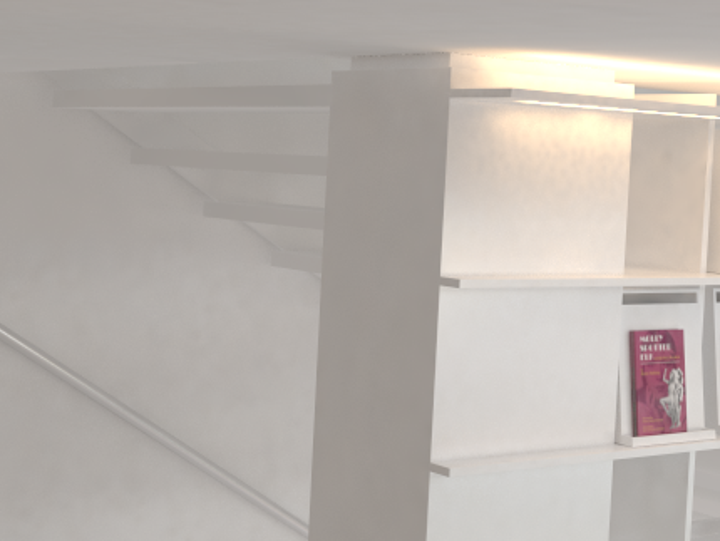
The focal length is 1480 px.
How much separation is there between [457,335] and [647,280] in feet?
1.45

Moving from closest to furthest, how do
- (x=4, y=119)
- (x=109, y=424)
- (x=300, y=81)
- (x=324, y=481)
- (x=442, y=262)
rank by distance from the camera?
(x=442, y=262) < (x=324, y=481) < (x=4, y=119) < (x=109, y=424) < (x=300, y=81)

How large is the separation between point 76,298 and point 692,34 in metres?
2.89

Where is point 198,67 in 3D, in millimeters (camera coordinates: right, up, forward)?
(-528, 662, 4805)

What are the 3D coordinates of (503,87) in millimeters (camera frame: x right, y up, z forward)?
(255, 328, 2681)

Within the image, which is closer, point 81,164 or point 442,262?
point 442,262

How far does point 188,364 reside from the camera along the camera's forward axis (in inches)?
194

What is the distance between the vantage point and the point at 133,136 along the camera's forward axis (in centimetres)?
466

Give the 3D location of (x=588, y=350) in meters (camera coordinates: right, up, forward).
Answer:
(0.43, -0.15, 2.88)

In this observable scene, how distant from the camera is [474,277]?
2654mm

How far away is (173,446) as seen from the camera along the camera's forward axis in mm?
4846

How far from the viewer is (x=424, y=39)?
2.39 m

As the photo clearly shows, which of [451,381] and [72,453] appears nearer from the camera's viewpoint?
[451,381]

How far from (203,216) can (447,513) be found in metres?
2.40

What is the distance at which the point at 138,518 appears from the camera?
4856 mm

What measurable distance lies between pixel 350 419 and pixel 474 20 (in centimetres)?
101

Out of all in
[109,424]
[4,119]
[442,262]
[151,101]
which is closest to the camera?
[442,262]

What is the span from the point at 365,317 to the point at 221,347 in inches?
89.2

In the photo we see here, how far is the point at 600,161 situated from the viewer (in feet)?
9.36

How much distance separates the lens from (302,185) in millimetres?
5148

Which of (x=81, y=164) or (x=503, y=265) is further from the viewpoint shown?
(x=81, y=164)

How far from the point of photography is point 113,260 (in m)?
4.71

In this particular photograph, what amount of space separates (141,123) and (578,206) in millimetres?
2186
